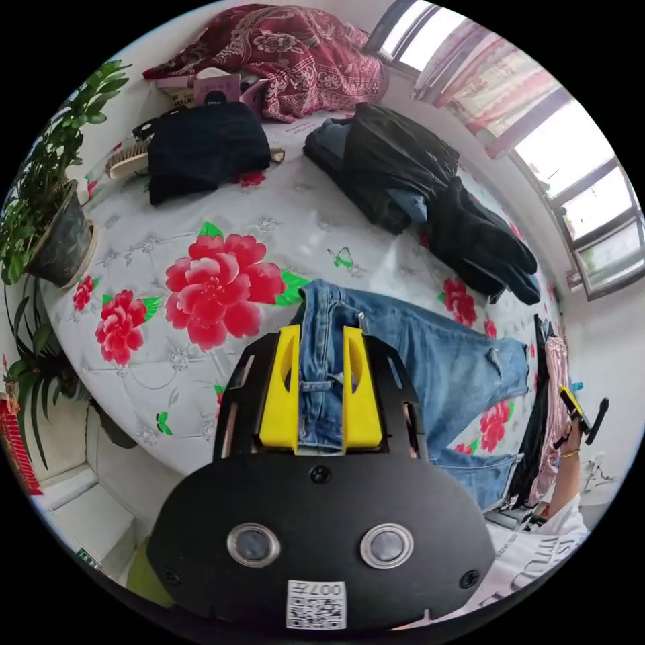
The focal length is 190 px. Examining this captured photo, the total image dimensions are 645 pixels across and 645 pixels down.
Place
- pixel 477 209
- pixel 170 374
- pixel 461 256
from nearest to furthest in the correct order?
1. pixel 170 374
2. pixel 477 209
3. pixel 461 256

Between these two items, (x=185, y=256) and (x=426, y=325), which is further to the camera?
(x=426, y=325)

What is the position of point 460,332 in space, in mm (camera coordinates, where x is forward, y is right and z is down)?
(352, 296, 10)

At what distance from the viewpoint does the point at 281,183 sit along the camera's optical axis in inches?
12.92

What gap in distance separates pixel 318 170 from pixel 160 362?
512mm

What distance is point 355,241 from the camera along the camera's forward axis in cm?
34.1

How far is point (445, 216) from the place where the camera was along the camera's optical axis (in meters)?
0.332

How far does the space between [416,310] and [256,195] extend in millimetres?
381

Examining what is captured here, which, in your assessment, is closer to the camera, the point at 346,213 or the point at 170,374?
the point at 170,374

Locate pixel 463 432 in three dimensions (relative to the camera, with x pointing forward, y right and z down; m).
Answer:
(0.324, 0.317, 0.240)

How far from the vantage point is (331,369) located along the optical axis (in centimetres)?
25.3

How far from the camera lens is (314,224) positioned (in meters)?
0.324

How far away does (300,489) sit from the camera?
4.2 cm

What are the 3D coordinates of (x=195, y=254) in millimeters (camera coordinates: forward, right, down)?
(255, -215, -121)

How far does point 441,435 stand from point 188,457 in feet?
1.386

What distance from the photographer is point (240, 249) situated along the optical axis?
0.277 meters

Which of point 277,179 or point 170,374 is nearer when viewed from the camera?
point 170,374

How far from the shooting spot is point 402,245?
0.377 meters

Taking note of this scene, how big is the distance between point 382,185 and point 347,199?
0.094 metres

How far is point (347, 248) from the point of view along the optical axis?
332 mm

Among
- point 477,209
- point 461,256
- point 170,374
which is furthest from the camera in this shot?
point 461,256

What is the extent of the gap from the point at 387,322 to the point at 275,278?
0.626ft

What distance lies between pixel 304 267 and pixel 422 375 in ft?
0.892
